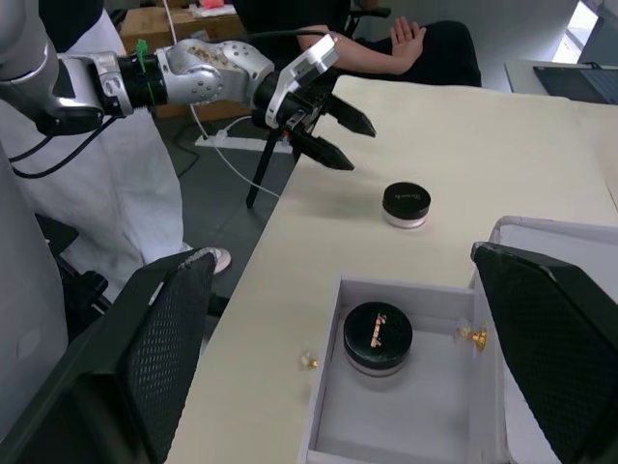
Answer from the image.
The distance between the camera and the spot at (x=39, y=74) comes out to 12.6 in.
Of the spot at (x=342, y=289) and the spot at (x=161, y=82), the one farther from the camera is the spot at (x=161, y=82).
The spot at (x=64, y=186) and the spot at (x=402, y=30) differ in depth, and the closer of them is the spot at (x=64, y=186).
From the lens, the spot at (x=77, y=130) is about 14.7 in away.
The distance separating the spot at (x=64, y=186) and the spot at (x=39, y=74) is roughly 20.5 in.
